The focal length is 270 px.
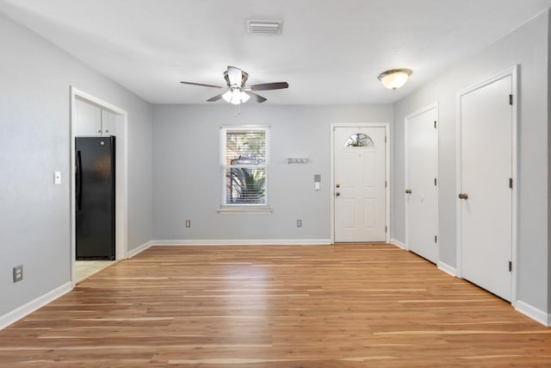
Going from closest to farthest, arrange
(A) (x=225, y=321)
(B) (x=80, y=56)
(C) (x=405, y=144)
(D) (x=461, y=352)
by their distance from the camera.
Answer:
1. (D) (x=461, y=352)
2. (A) (x=225, y=321)
3. (B) (x=80, y=56)
4. (C) (x=405, y=144)

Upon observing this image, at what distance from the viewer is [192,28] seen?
2.46 metres

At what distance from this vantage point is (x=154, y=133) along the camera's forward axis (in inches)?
195

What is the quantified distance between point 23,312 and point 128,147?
95.8 inches

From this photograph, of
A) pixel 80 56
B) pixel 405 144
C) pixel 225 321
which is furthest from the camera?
pixel 405 144

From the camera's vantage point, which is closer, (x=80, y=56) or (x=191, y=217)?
(x=80, y=56)

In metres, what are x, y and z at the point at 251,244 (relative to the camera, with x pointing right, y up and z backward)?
(-0.43, -1.09, -4.95)

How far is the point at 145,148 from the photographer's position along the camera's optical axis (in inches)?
185

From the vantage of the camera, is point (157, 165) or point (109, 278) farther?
point (157, 165)

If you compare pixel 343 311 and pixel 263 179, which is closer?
pixel 343 311

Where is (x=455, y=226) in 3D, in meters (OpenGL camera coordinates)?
(2.15, -0.50, -3.27)

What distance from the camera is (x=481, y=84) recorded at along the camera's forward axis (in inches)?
112

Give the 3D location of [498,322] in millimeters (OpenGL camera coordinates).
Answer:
(1810, -1127, -2232)

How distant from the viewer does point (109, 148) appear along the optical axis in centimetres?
399

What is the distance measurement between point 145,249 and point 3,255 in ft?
8.35

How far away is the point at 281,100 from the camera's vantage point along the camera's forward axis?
4668 mm

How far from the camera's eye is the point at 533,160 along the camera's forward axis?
229 centimetres

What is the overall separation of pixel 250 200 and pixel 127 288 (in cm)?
251

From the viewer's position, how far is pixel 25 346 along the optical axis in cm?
193

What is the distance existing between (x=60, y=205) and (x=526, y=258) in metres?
4.37

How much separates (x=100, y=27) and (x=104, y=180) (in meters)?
2.27

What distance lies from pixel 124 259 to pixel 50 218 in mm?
1607

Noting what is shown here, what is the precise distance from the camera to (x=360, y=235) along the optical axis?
16.5 feet
